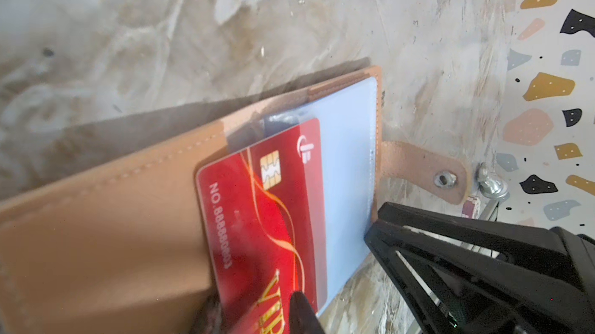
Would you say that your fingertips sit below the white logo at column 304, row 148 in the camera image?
yes
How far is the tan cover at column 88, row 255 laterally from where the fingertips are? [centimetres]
left: 4 centimetres
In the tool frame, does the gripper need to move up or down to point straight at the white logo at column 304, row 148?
up
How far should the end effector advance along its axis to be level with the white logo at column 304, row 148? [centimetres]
3 centimetres
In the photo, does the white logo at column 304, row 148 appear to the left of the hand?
no
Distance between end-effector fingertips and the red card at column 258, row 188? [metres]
0.04 metres
